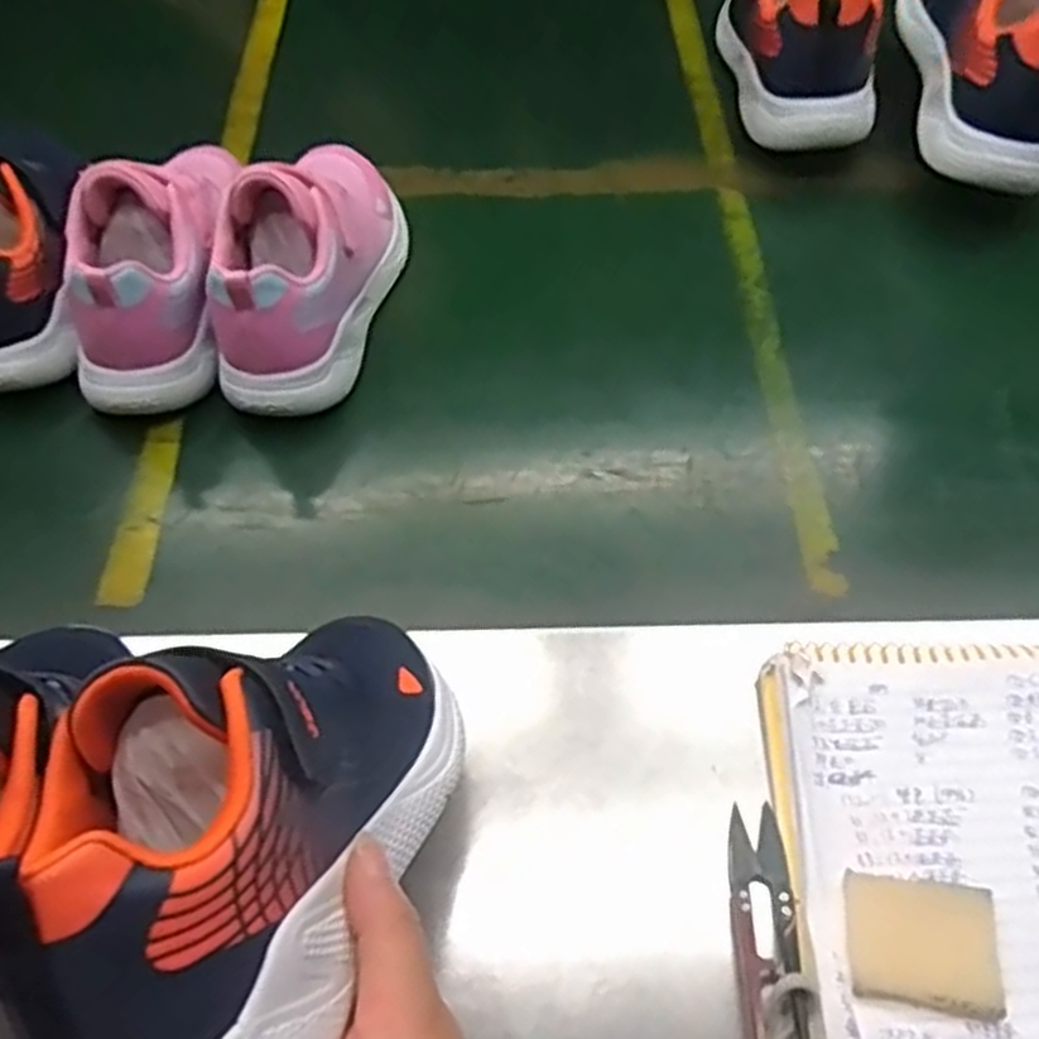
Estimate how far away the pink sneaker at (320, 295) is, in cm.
56.6
